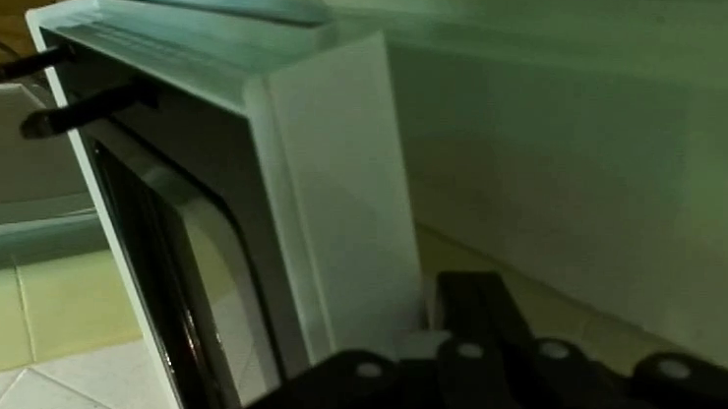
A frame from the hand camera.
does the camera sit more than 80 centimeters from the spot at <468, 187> No.
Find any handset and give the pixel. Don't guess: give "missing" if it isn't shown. missing
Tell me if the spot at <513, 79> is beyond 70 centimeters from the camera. No.
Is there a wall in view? Yes.
